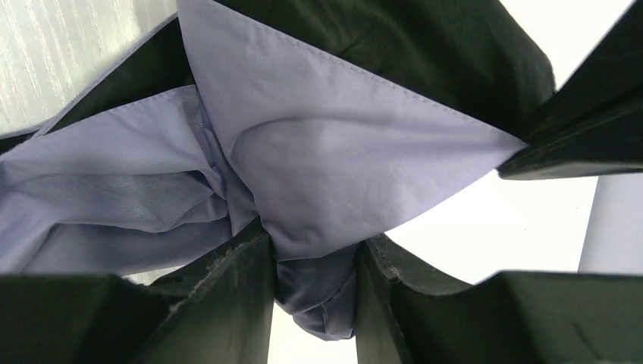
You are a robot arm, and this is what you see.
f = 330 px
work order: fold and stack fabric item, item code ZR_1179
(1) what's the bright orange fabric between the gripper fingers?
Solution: the fabric there isn't orange, it's a pale greyish purple.
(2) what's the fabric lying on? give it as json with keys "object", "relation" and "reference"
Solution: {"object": "fabric", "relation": "on", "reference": "white surface"}
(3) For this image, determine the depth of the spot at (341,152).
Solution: 0.097 metres
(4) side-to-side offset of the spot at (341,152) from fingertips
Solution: 0.009 metres right
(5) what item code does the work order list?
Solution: it's ZR_1179
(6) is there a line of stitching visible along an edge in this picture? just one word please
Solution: yes
